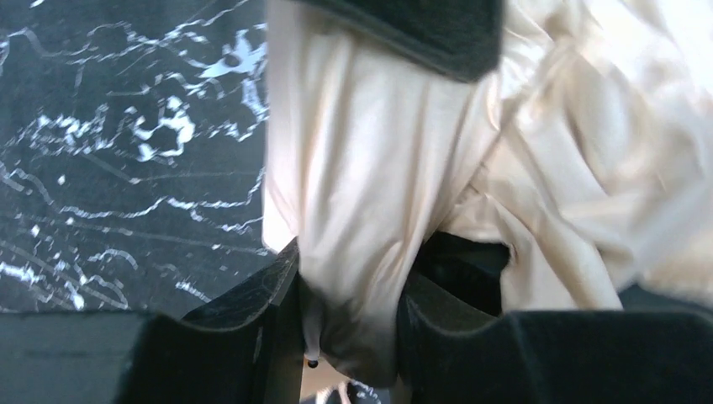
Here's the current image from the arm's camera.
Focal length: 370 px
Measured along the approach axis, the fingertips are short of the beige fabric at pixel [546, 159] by 0.4 inches.
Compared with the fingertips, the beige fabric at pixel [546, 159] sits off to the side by 2.7 inches to the right.
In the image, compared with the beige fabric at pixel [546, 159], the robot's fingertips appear lower.
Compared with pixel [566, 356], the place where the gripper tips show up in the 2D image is higher.
